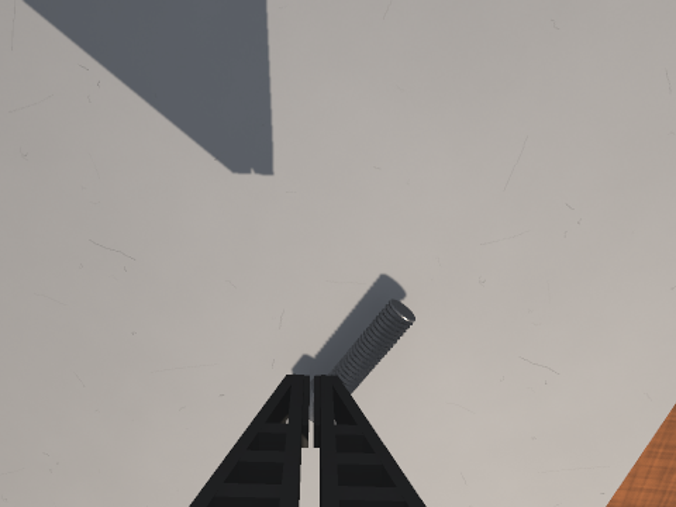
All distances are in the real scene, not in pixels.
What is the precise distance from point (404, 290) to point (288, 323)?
0.05 meters

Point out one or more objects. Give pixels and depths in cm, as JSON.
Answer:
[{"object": "bolt", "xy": [371, 347], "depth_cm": 18.3}]

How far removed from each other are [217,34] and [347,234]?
0.260 feet

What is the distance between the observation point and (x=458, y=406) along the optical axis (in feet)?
0.69

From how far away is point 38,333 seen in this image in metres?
0.20

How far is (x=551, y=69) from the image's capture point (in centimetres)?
16.2

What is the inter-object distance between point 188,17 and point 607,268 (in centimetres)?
16.8

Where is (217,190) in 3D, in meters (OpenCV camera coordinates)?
(-0.043, -0.022, 0.176)

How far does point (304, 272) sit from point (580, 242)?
3.91 inches

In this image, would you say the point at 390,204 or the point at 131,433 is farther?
the point at 131,433

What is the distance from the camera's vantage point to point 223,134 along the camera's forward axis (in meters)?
0.17

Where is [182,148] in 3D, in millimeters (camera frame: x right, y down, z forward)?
(-54, -36, 171)

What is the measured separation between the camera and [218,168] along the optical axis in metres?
0.17

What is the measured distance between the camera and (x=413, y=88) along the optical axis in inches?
6.45

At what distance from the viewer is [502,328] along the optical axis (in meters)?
0.20

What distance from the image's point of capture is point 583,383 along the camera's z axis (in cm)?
20.5
